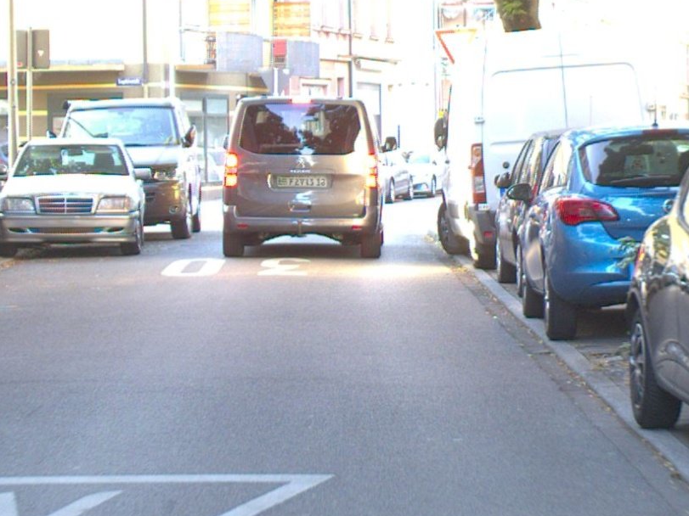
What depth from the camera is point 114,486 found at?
12.4 meters

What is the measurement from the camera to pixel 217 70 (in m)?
72.5

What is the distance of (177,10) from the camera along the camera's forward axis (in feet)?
234

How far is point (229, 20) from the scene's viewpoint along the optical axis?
75.5 meters

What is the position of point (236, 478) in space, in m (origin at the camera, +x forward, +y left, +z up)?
(12.69, 0.47, -0.95)

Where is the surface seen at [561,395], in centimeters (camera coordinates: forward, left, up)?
(1685, -125, -79)

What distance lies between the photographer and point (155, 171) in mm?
36178

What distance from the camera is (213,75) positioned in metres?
73.7

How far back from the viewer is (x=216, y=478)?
41.6 ft

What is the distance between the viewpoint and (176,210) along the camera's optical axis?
3943cm

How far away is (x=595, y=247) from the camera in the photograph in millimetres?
19686
